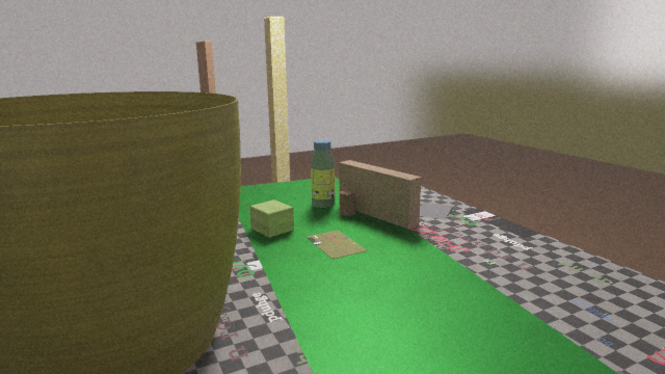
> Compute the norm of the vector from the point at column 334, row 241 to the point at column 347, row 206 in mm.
113 mm
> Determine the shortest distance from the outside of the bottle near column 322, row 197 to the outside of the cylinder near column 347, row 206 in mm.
32 mm
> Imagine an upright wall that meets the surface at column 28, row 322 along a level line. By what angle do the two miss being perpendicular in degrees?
79°
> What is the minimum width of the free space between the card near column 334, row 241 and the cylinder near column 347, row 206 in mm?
69 mm
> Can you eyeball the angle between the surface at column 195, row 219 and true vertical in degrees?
5°
